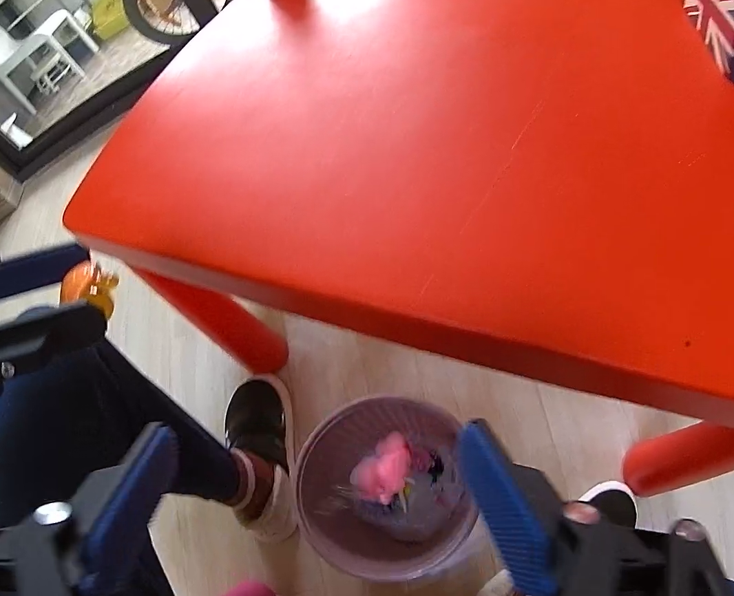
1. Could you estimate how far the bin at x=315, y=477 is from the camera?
47.7 centimeters
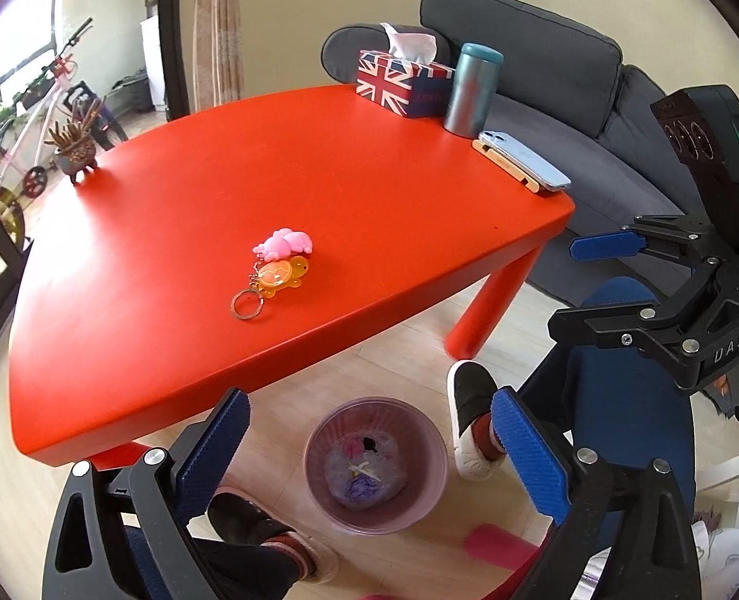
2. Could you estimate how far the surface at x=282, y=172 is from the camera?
30.8 centimeters
